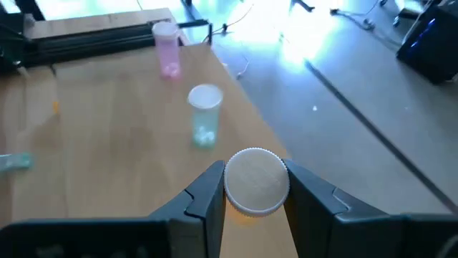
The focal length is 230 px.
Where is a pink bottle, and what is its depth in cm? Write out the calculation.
Position in the image: (164, 28)
Endpoints: (165, 21), (167, 76)
Span in pixels = sqrt((167 - 165)^2 + (76 - 21)^2) = 55 px
Real span: about 6.2 cm
Depth = focal length * real span / span in pixels = 230 * 6.2 / 55 = 25.9 cm
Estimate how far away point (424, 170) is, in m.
1.468
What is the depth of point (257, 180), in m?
0.092
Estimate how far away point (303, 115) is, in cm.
165.0
